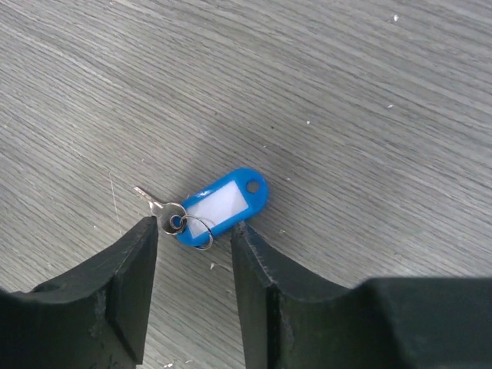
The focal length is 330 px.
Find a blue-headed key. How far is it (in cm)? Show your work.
Pixel: (231, 200)
Endpoints: (184, 227), (264, 181)
Size in the image = √((264 − 184)² + (227 − 181)²) = 92 px
Actual size ≈ 4.1 cm
Depth = focal length × actual size ÷ size in the image = 330 × 4.1 ÷ 92 = 14.7 cm
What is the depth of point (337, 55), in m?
0.141
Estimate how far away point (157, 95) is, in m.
0.161
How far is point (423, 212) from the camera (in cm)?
13.5
